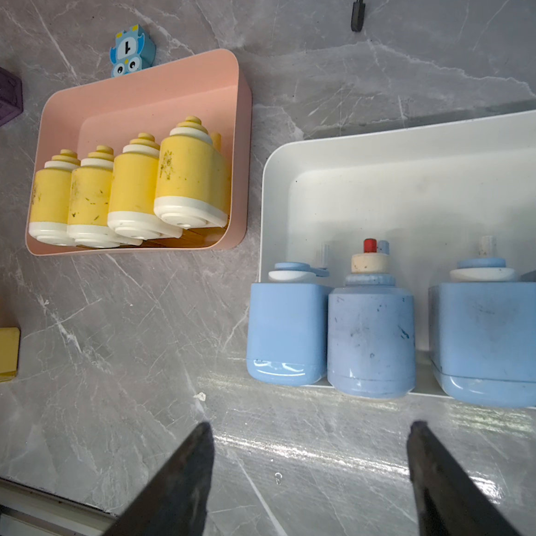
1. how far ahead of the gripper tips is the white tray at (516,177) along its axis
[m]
0.188m.
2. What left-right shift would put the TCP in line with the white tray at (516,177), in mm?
Right 161mm.
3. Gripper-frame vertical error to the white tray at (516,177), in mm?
Up 34mm.
